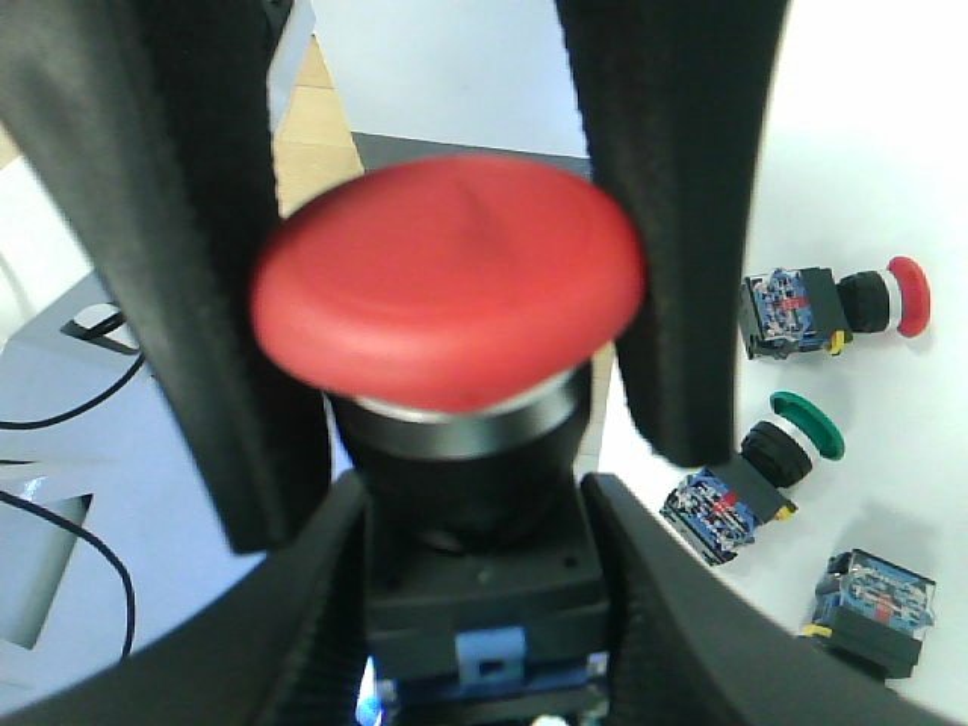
Operator: How wide do my fingers need to spread to hold the red button at (439, 283)?
A) 109 mm B) 65 mm C) 180 mm D) 39 mm
Robot: D)
Operator: Work out how far the red button at (439, 283) is from the camera's viewpoint.
A) 43 mm B) 73 mm C) 123 mm
Robot: B)
